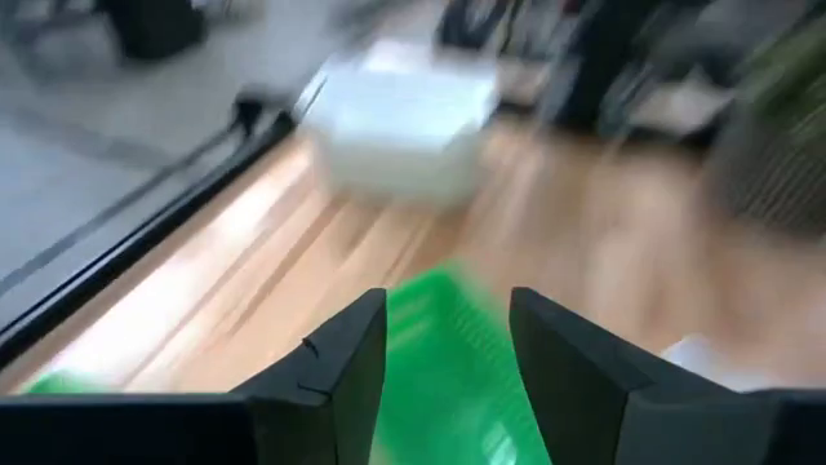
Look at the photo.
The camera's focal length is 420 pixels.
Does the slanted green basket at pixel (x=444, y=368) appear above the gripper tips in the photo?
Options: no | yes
no
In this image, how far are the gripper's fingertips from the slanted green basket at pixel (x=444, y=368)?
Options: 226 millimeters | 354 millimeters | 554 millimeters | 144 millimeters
226 millimeters
